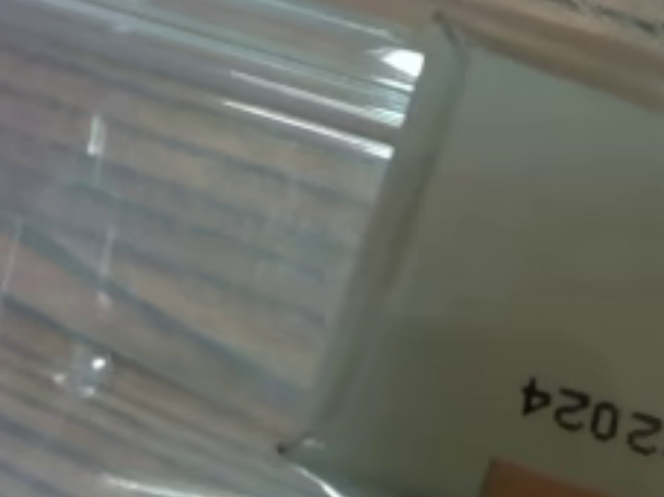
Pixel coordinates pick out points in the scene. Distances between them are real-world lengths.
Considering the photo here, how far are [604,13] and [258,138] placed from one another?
68 millimetres

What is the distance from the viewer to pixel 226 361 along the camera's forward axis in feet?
0.617

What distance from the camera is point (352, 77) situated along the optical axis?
7.12 inches

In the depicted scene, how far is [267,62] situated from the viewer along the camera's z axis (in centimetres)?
18.4

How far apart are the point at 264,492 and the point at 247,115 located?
0.238 feet

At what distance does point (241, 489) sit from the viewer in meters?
0.189

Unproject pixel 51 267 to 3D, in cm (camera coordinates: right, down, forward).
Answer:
(-5.2, 0.4, 19.4)

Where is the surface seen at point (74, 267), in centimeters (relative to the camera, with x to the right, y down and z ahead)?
(-4.8, 0.4, 19.3)

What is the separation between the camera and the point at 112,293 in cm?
19.2

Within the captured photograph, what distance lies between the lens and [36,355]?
7.71 inches

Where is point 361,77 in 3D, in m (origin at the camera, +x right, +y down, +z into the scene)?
(0.006, -0.032, 0.180)

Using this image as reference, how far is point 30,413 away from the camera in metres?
0.197

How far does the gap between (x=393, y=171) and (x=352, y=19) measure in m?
0.030

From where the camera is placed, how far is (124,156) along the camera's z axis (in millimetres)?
190

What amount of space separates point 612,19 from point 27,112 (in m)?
0.112

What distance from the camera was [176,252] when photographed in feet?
0.620
